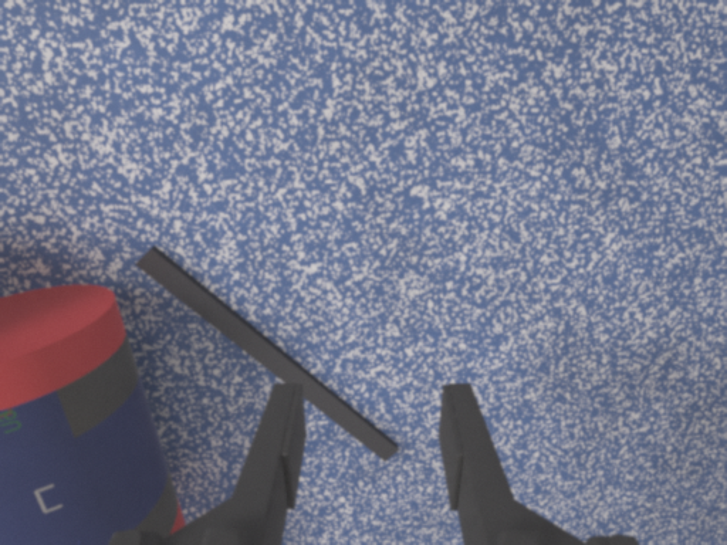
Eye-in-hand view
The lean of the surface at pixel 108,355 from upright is 13°.
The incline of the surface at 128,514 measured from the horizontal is 55°.
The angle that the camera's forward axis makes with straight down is 21°.
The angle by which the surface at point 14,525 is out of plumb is 89°.
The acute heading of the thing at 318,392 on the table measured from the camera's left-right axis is 47°.
